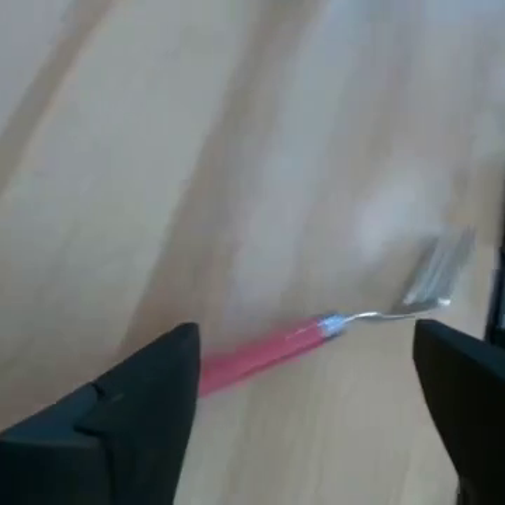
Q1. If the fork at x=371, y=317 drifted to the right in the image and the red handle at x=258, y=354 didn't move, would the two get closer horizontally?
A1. no

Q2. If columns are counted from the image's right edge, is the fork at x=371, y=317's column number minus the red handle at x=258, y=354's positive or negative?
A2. negative

